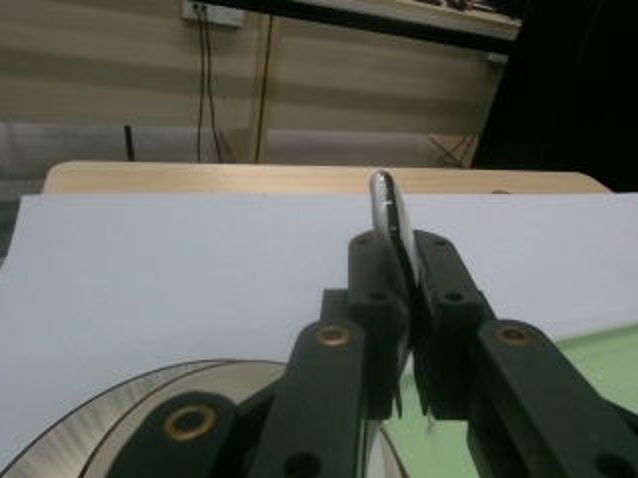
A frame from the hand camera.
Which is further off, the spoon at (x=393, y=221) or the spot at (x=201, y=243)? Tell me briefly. Farther: the spot at (x=201, y=243)
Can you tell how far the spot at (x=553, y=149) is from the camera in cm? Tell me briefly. Close to 136.5 centimetres.
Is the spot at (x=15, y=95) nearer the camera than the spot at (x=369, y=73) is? yes
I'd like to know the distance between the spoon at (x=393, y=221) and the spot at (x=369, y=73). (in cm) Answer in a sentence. It comes to 156.8 centimetres.
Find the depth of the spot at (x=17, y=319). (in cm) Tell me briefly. Depth: 27.6 centimetres.
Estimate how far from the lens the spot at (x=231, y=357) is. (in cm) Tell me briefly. Depth: 27.8 centimetres.
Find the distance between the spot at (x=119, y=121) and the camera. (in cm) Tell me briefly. About 130.9 centimetres.
